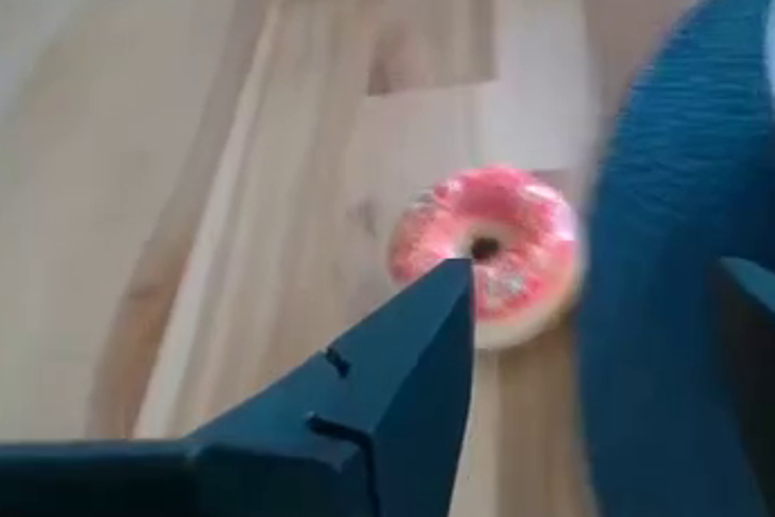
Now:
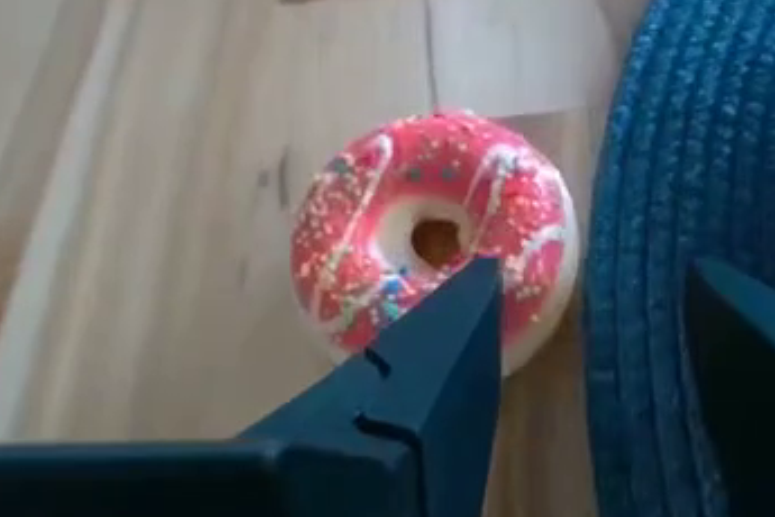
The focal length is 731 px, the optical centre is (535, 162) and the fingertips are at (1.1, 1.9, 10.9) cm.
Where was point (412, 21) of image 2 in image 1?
[460, 107]
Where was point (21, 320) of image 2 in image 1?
[187, 305]
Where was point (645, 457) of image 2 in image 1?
[631, 423]
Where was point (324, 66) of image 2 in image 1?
[397, 139]
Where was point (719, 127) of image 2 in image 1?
[675, 177]
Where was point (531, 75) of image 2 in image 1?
[544, 143]
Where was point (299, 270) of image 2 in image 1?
[396, 266]
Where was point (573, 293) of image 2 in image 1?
[576, 289]
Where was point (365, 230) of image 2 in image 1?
[442, 241]
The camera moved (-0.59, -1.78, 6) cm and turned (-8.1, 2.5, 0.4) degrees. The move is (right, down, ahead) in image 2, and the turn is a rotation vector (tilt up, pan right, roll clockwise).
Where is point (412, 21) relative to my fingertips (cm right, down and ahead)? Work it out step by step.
Match in image 1: (460, 107)
Lens distortion: small
With the camera's turn undone = (460, 107) rotated by (8.1, -2.5, -0.4) degrees = (425, 1)
Disparity in y = 1 − 21 = -20 px
Pixels from centre = 1 − 162 = -161 px
Depth = (focal length × move down − pixels from centre × move ahead) / disparity = (731 × (-1.78) − (-161) × 6) / (-20) = (-1301.18 − (-966)) / (-20) = -335.18 / (-20) = 16.8 cm
Right of the camera = (x − centre x) × depth / focal length = (412 − 535) × 16.8 / 731 = -2.8 cm
Down from the camera = (y − centre y) × depth / focal length = (21 − 162) × 16.8 / 731 = -3.2 cm
Offset = (right, down, depth) − fingertips = (-2.8, -3.2, 16.8) − (1.1, 1.9, 10.9) = (-3.9, -5.1, 5.9) cm
Would the fingertips close on that exact spot? no
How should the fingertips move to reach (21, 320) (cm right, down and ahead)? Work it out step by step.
Match in image 1: (187, 305)
Lens distortion: small
With the camera's turn undone = (187, 305) rotated by (8.1, -2.5, -0.4) degrees = (154, 204)
Disparity in x = 154 − 21 = 133 px
Pixels from centre = 154 − 535 = -381 px
Depth = (focal length × move right − pixels from centre × move ahead) / disparity = (731 × (-0.59) − (-381) × 6) / 133 = (-431.29 − (-2286)) / 133 = 1854.71 / 133 = 13.9 cm
Right of the camera ≈ -9.9 cm
Down from the camera ≈ 3.1 cm
Offset = (right, down, depth) − fingertips = (-9.9, 3.1, 13.9) − (1.1, 1.9, 10.9) = (-11.0, 1.2, 3.0) cm
Would the fingertips close on that exact spot? no
